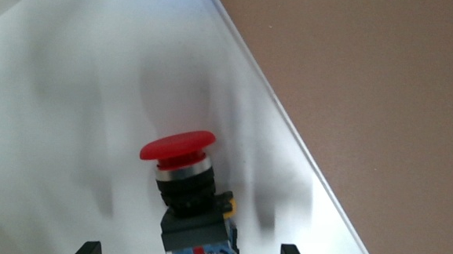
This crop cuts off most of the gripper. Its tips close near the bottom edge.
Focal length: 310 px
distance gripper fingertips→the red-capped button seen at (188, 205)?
3.1 cm away.
